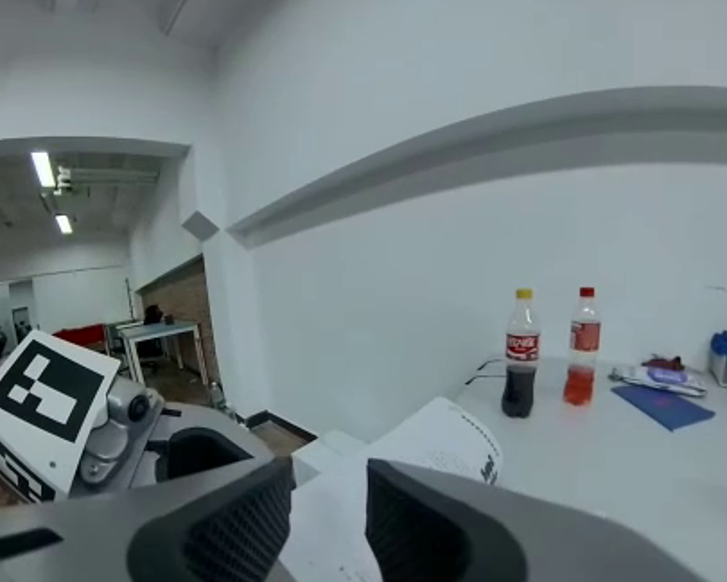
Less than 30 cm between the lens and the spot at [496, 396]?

No

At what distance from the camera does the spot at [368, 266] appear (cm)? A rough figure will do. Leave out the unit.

124

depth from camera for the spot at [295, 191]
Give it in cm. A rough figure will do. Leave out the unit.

129

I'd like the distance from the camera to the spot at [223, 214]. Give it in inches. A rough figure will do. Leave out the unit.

69

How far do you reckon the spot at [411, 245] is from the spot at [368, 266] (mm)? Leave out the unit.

231

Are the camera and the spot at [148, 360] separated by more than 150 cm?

Yes

